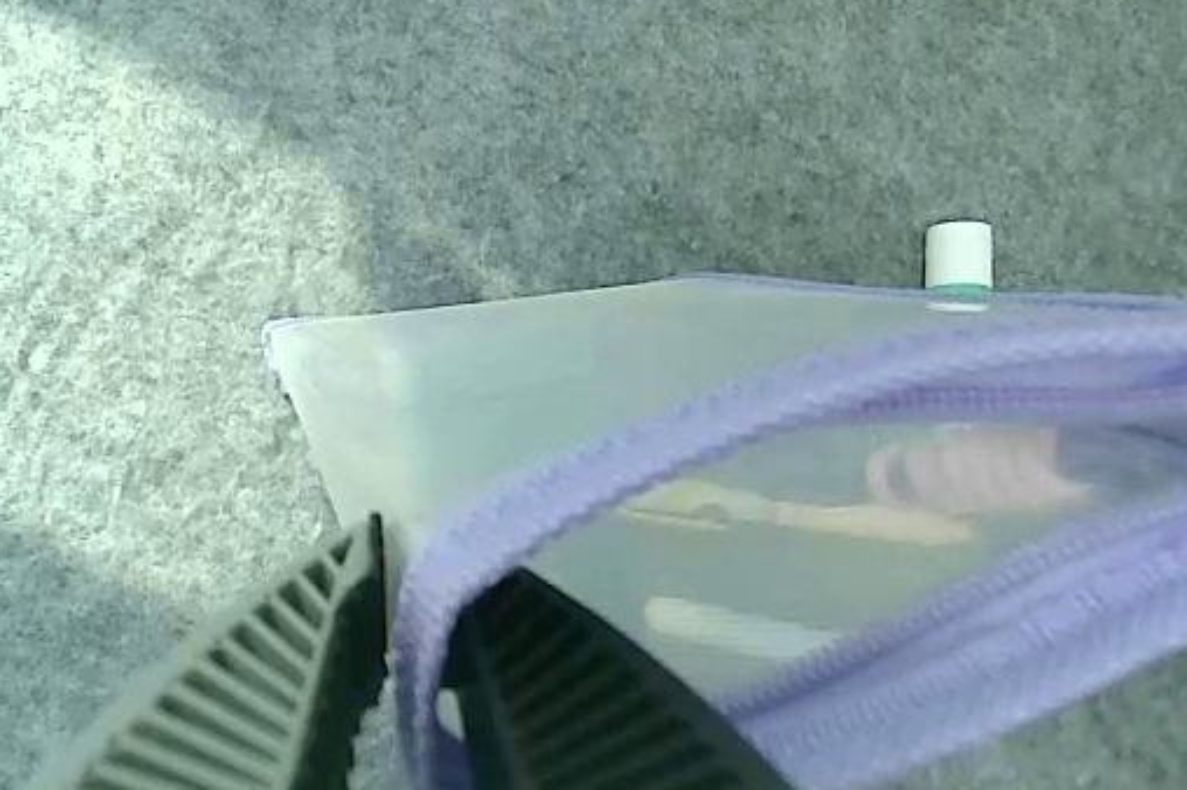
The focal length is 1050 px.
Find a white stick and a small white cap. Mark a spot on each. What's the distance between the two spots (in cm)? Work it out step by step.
White stick: pixel (746, 632), depth ≈ 29.3 cm
Small white cap: pixel (956, 262), depth ≈ 33.8 cm
Offset across the image ≈ 13.3 cm
Depth offset = 33.8 − 29.3 = 4.5 cm
Distance = √(offset across the image² + depth offset²) = √(13.3² + 4.5²) = 14.0 cm
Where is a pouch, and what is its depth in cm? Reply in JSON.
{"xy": [498, 403], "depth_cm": 27.9}
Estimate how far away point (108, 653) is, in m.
0.277
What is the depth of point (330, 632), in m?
0.111
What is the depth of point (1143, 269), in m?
0.379
